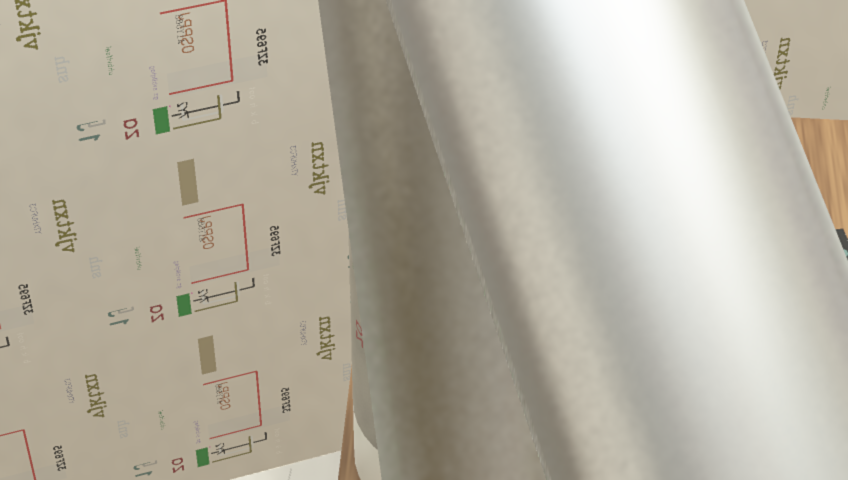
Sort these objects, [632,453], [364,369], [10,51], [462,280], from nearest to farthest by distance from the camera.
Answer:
[632,453], [462,280], [364,369], [10,51]

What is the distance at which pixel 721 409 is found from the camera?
0.334 metres

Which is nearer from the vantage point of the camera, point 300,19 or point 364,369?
point 364,369

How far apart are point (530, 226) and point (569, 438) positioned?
0.042 meters

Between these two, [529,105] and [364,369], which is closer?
[529,105]

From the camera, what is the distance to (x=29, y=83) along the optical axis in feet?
3.602

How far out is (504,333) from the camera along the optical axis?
1.205 feet

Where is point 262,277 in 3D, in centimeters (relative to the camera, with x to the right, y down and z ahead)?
(-11.3, 2.6, 128.3)

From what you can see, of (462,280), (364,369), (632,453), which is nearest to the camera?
(632,453)

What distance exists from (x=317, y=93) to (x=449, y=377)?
26.57 inches

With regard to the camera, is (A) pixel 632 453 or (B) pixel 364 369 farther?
(B) pixel 364 369

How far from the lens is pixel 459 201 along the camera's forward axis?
0.376m

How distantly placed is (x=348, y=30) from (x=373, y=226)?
2.47 inches

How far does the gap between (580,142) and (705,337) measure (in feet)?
0.147

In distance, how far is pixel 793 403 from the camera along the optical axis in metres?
0.335

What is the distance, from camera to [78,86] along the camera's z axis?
43.77 inches

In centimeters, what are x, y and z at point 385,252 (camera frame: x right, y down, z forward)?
(-1.1, 0.3, 50.5)

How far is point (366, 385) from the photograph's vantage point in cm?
81.3

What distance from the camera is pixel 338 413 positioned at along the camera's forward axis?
141.7 cm

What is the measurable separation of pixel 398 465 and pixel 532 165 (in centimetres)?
22.4

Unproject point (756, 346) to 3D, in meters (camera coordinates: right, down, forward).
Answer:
(0.061, 0.020, 0.337)

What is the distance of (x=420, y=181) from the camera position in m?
0.481

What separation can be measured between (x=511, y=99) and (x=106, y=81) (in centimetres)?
78.8
